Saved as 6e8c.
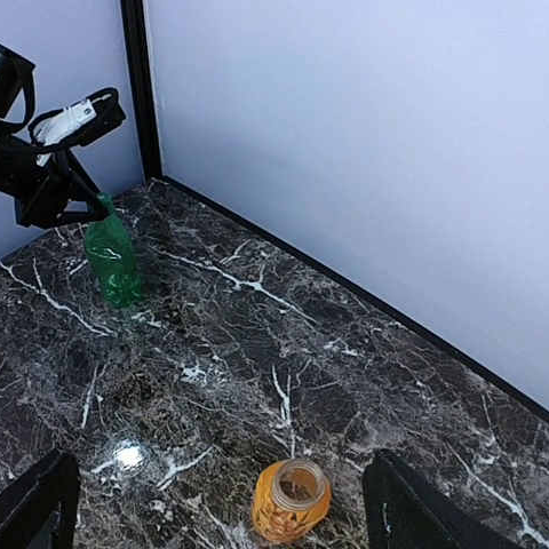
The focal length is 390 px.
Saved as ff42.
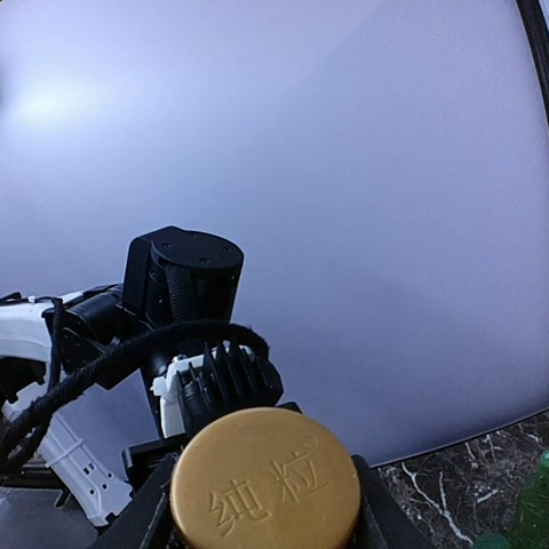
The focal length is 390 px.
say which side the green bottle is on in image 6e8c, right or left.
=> left
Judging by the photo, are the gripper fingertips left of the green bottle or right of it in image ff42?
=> left
